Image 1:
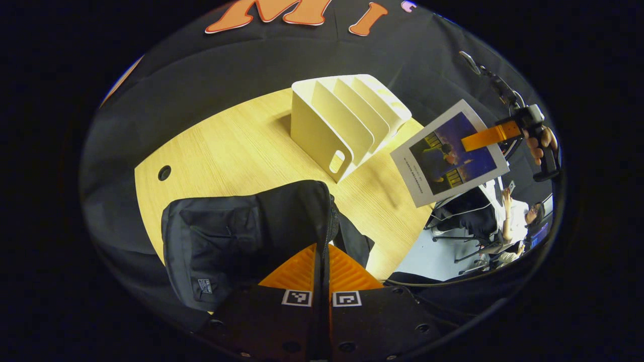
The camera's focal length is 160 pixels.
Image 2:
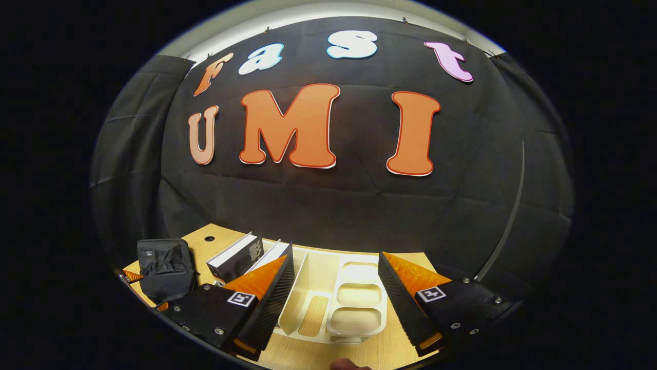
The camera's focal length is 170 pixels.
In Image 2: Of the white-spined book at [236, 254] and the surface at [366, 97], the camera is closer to the white-spined book at [236, 254].
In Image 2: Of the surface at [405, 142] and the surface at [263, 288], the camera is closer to the surface at [263, 288].
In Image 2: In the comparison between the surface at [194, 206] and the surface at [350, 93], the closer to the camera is the surface at [350, 93].
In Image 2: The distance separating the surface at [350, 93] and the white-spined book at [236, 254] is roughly 21.3 inches.
